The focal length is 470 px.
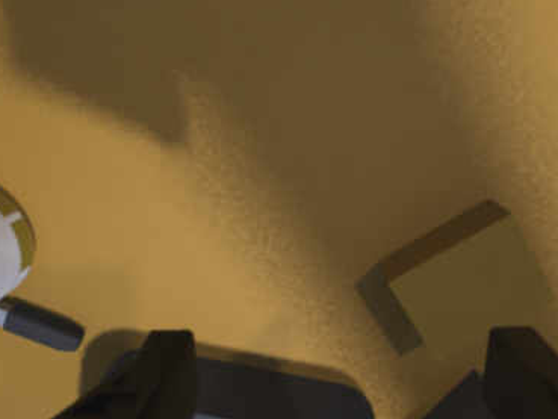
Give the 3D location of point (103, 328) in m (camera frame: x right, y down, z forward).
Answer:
(-0.082, 0.056, 0.221)

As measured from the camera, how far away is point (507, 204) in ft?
0.65

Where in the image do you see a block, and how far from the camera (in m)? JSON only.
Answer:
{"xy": [468, 279], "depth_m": 0.183}

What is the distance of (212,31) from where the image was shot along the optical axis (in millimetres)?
185

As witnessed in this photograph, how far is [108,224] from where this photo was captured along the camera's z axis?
0.21m

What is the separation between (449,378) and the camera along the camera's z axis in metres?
0.22

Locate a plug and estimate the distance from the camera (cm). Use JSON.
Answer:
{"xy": [35, 325], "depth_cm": 21.0}

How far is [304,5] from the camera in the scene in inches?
7.12

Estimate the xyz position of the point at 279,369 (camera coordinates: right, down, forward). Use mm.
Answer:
(0, 77, 224)

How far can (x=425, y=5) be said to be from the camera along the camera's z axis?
0.588ft

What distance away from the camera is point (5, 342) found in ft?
0.74

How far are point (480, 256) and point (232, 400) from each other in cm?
11.8

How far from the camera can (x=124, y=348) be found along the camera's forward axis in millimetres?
224
